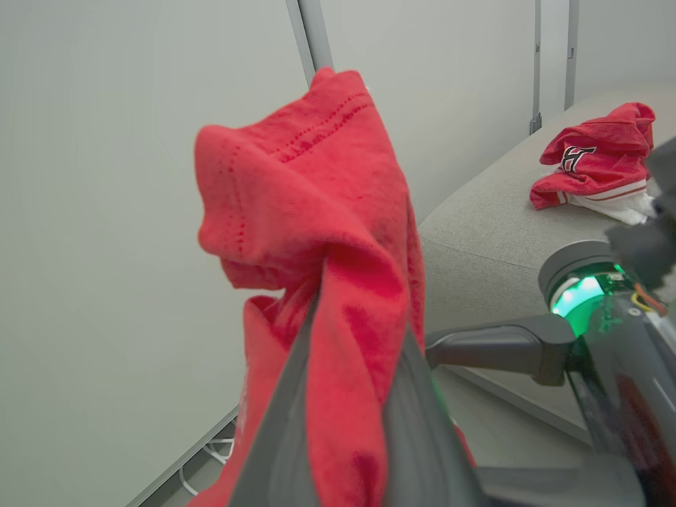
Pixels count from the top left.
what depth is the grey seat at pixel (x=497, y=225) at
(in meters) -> ~0.487m.
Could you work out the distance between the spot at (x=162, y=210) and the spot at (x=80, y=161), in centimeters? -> ~11.5cm.
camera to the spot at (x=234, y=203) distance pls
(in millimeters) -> ~103mm.
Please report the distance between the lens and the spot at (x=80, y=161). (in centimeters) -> ~44.3cm.
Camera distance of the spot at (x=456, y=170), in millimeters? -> ~1061mm.
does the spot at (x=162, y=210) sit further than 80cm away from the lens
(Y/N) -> N.
